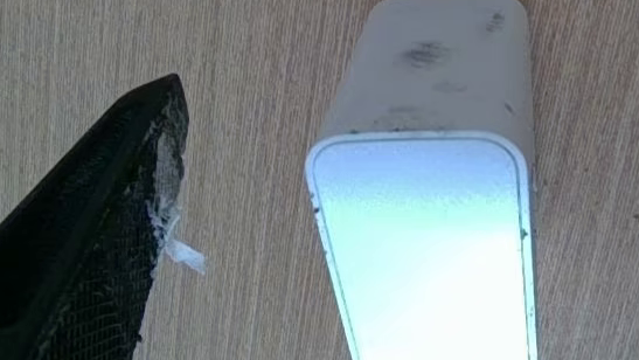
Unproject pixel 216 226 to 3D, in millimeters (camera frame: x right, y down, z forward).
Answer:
(-27, 12, 209)

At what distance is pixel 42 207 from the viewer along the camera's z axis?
0.291 ft

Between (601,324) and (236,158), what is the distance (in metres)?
0.10

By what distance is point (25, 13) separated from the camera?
0.21 metres

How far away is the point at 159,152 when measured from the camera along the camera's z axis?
4.18 inches

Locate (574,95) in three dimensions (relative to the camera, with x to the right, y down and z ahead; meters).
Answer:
(0.060, -0.020, 0.173)

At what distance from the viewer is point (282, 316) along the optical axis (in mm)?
210

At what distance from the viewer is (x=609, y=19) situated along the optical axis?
16.6 cm

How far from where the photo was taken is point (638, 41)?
0.544ft

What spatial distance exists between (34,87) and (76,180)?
5.31 inches

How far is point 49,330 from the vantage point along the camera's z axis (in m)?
0.07

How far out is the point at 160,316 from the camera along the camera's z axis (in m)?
0.22

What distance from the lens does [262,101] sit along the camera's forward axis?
0.20m

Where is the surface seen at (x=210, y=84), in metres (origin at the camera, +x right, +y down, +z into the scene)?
(-0.027, -0.025, 0.200)
